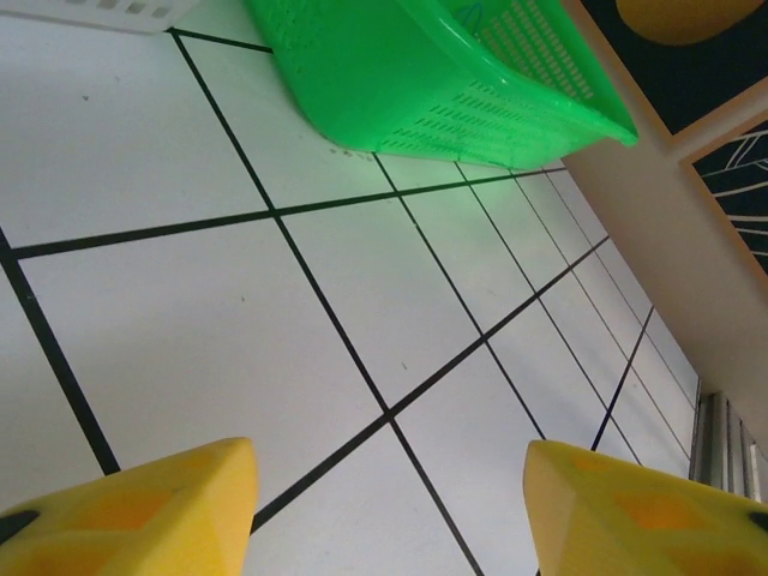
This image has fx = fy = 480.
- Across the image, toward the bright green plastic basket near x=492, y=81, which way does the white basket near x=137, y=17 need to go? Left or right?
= right
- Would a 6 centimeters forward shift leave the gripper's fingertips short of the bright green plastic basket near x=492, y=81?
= yes
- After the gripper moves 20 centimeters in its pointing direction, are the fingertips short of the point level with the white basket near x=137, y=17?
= no
